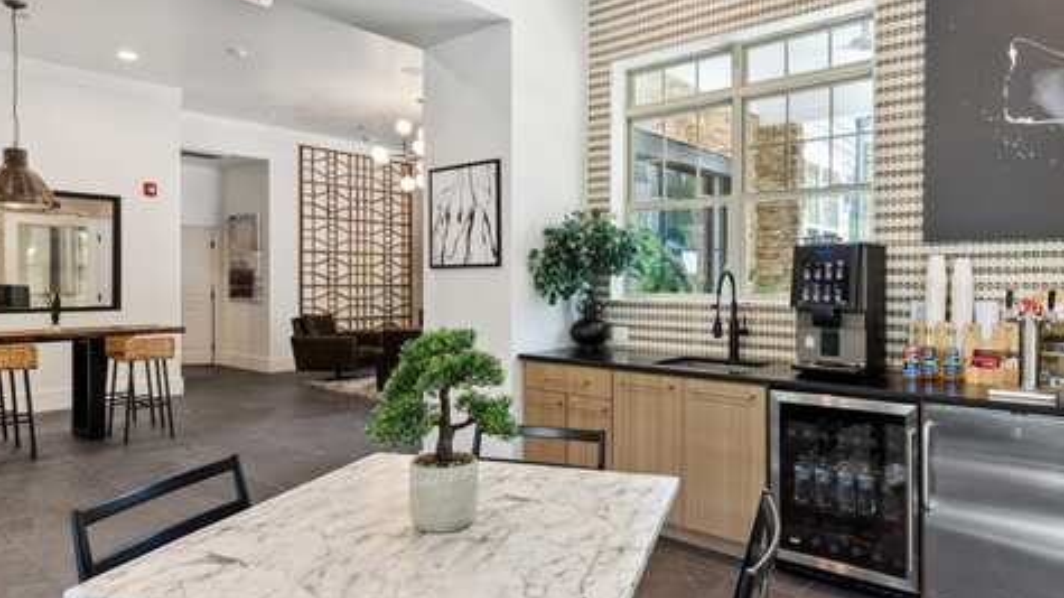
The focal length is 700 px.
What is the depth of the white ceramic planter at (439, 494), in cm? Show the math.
Opposite edges: (425, 457), (425, 533)
True span ≈ 16.8 cm
Apparent span = 533 - 457 = 76 px
Depth = focal length * true span / apparent span = 700 * 16.8 / 76 = 154.7 cm
